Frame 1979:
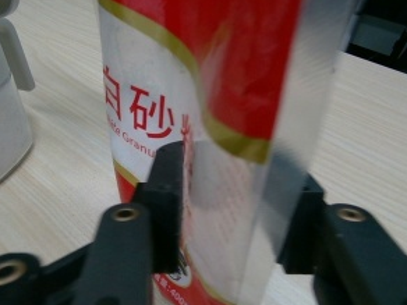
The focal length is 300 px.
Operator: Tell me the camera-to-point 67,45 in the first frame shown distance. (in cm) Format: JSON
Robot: {"result_cm": 38.3}
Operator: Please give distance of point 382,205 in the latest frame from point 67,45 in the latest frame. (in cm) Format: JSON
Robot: {"result_cm": 39.1}
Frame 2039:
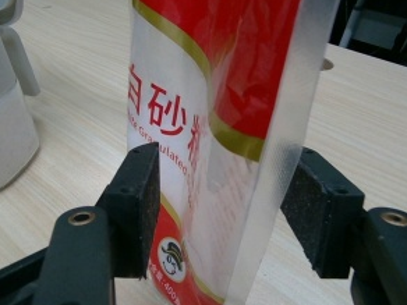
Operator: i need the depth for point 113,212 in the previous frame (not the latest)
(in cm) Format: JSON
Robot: {"result_cm": 7.0}
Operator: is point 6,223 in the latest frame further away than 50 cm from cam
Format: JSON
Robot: {"result": false}
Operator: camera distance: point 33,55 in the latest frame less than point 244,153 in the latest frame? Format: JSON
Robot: {"result": false}
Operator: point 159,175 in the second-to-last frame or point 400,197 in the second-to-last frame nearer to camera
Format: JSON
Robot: {"result": "point 159,175 in the second-to-last frame"}
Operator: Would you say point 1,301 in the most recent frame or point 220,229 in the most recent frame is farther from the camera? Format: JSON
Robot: {"result": "point 220,229 in the most recent frame"}
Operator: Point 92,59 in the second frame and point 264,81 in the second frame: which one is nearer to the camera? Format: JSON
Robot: {"result": "point 264,81 in the second frame"}
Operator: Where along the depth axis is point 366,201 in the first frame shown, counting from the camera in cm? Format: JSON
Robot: {"result_cm": 24.5}
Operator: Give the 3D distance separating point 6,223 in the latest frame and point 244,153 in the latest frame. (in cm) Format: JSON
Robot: {"result_cm": 20.0}
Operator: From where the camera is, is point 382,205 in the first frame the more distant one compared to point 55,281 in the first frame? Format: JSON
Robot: {"result": true}
